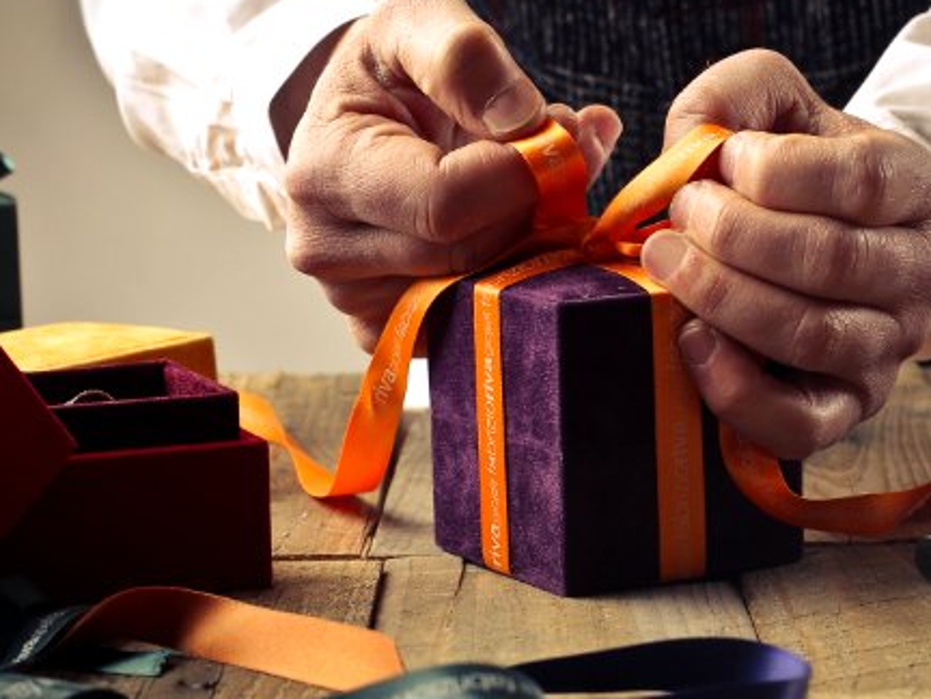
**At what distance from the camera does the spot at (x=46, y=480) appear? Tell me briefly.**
72.8 cm, roughly.

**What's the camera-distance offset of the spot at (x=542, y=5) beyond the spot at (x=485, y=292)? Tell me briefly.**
by 33.5 cm

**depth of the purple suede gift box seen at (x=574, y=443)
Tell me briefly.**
The camera is 75.0 cm from the purple suede gift box seen at (x=574, y=443).

